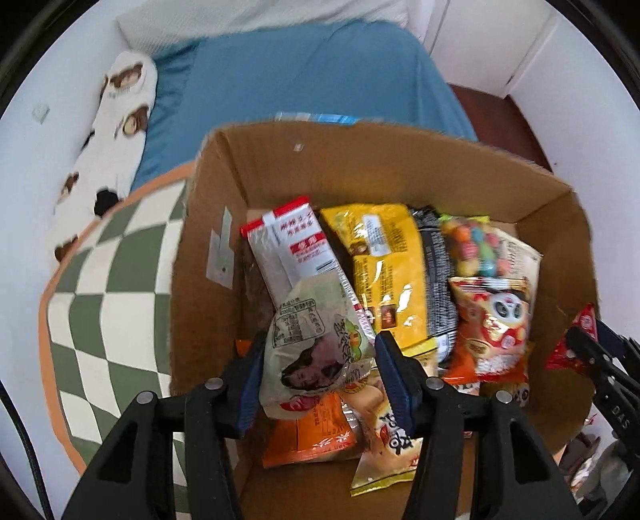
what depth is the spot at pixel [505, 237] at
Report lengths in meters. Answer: Maybe 0.205 meters.
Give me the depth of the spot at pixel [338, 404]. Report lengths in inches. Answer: Its depth is about 6.5 inches.
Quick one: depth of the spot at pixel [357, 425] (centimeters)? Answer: Maybe 16.8 centimeters.
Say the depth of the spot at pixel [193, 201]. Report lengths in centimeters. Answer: Around 11.0 centimeters.
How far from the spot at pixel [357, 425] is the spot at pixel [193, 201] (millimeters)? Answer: They're about 194 millimeters apart.
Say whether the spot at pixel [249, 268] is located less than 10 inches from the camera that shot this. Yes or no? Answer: Yes.
